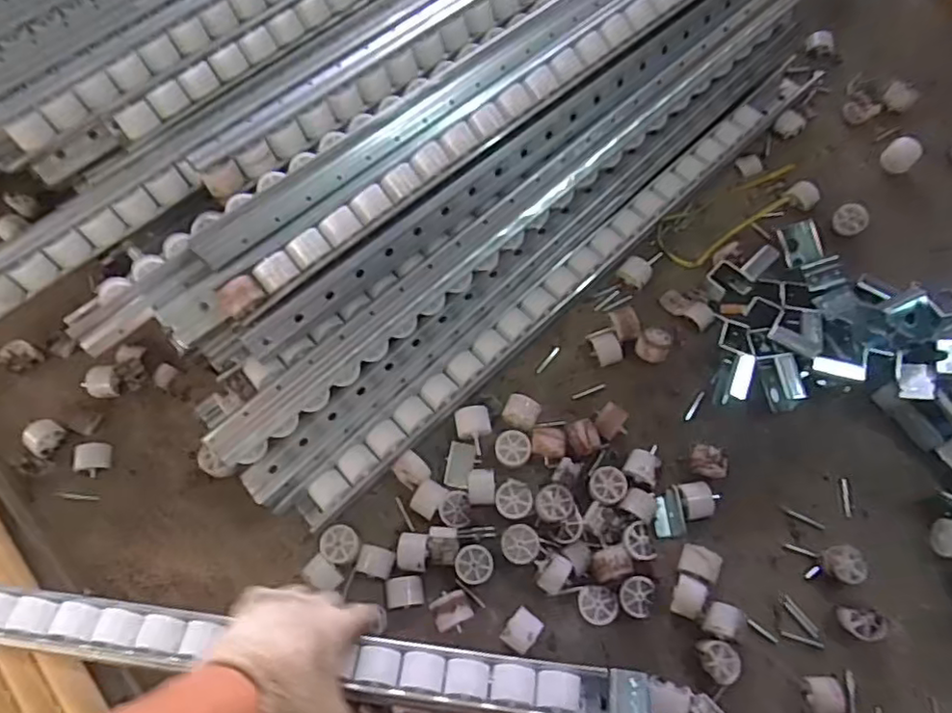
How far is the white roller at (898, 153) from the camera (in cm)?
75.3
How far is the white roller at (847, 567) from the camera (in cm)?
58.1
